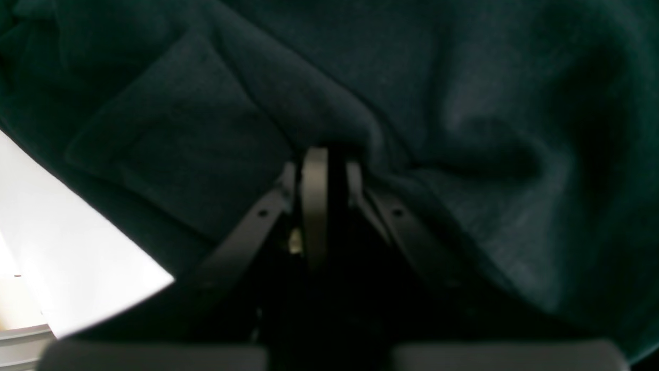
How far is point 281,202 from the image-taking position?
0.086 meters

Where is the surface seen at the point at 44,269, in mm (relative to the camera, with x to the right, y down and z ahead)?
(-203, 60, 207)

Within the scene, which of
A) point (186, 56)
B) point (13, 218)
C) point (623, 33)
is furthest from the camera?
point (13, 218)

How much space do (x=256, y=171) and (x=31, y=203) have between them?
215 millimetres

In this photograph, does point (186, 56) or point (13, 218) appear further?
point (13, 218)

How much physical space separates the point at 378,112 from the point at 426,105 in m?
0.016

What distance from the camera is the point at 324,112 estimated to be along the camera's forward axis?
10.4 cm

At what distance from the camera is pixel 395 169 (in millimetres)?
101

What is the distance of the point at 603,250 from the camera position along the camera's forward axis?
0.287 ft

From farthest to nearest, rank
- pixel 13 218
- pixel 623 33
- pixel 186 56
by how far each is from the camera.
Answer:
pixel 13 218, pixel 186 56, pixel 623 33

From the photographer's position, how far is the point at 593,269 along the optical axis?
8.9 centimetres

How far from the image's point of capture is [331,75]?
105 millimetres

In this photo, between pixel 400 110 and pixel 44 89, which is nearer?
pixel 400 110

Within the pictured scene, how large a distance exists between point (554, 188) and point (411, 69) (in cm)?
5.8

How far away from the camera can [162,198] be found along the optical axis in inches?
4.93

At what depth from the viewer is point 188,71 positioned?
0.117 meters

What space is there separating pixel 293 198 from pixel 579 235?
3.53 inches

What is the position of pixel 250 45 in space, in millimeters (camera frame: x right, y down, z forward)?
(-30, -53, 110)

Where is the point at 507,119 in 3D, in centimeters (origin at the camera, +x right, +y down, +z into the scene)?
(5.5, -2.1, 9.0)

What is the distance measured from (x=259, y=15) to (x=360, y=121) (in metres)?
0.057

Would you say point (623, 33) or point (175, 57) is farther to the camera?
point (175, 57)

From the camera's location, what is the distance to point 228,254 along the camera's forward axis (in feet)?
0.217
